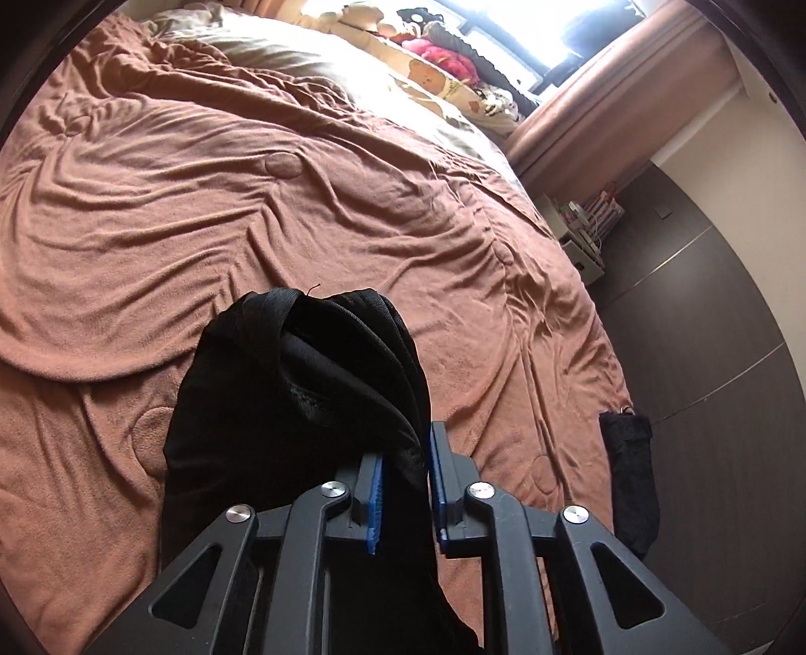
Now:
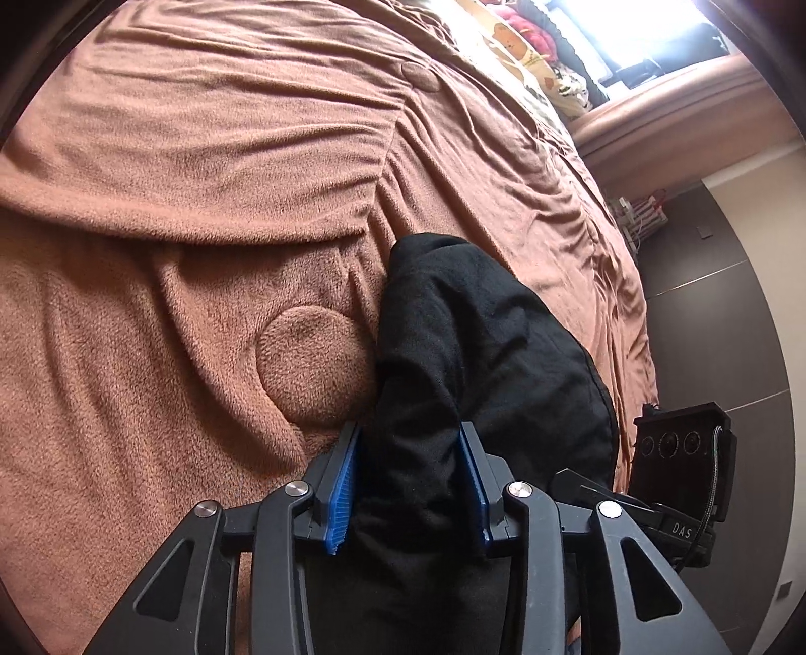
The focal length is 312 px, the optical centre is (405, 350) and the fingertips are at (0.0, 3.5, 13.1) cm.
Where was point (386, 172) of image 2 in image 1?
[222, 287]
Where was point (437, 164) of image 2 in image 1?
[274, 259]
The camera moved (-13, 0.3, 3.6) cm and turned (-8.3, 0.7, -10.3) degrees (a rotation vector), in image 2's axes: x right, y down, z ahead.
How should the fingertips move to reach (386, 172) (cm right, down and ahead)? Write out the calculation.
Same point in image 1: (222, 287)
Lens distortion: too large to triangulate
Depth by eye ≈ 17.6 cm
Right of the camera ≈ -1.2 cm
Down from the camera ≈ -11.4 cm
Offset = (right, down, depth) − fingertips = (-1.2, -11.4, 17.6) − (0.0, 3.5, 13.1) = (-1.2, -14.9, 4.5) cm
Between the fingers? no
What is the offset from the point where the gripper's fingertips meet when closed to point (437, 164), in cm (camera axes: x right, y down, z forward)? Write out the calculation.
Same point in image 1: (274, 259)
Lens distortion: too large to triangulate
Depth by eye ≈ 20.7 cm
Right of the camera ≈ 2.5 cm
Down from the camera ≈ -14.3 cm
Offset = (right, down, depth) − fingertips = (2.5, -14.3, 20.7) − (0.0, 3.5, 13.1) = (2.5, -17.8, 7.6) cm
Between the fingers? no
